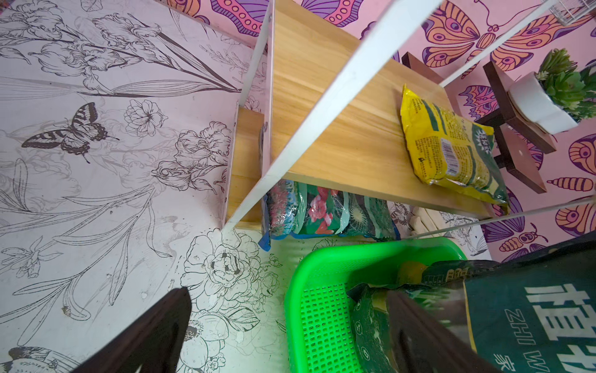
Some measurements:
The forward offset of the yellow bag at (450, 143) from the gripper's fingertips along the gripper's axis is 147 mm.
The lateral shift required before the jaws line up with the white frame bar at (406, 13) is 33 mm to the right.
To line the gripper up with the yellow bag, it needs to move 167 mm to the right.
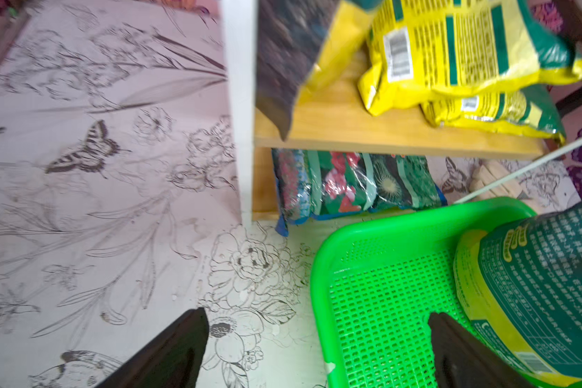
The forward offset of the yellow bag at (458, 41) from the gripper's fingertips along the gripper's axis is 133 mm.
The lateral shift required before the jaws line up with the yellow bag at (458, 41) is 101 mm to the right.
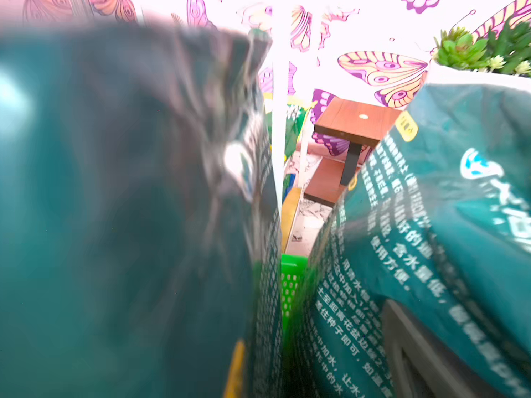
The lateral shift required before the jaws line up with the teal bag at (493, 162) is 62 mm to the right.
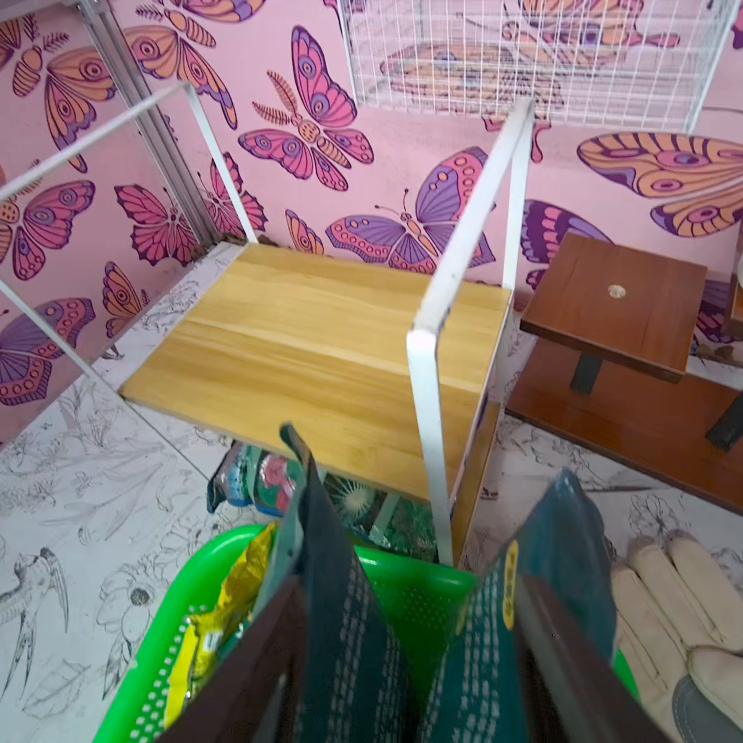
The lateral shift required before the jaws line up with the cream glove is 252 mm to the right.
